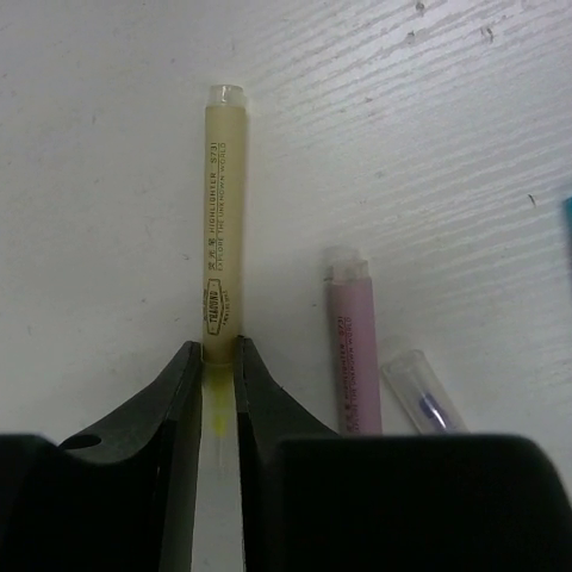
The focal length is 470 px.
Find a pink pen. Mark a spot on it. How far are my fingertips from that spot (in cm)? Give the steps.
Where the fingertips would meet: at (220, 350), depth ≈ 14.9 cm
Pink pen: at (352, 310), depth ≈ 13.4 cm
Forward = object depth - fingertip depth = 13.4 - 14.9 = -1.5 cm
Right of the fingertips ≈ 3.8 cm
Down from the fingertips ≈ -1.3 cm
Straight-line distance = √(forward² + right² + down²) = √((-1.5)² + 3.8² + (-1.3)²) = 4.3 cm
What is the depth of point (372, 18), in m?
0.125
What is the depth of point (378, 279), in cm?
13.8
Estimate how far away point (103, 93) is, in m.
0.146
